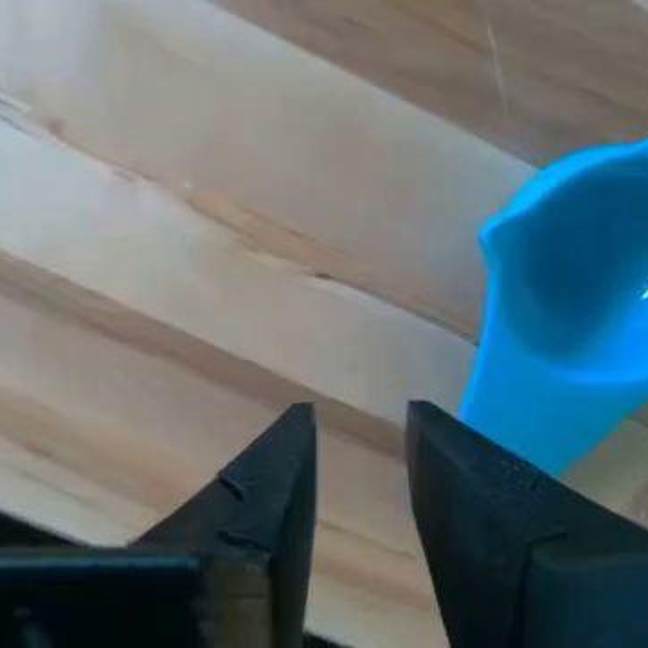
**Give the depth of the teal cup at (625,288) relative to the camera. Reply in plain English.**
Somewhere near 15.7 cm.

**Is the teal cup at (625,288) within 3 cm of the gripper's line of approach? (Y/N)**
N

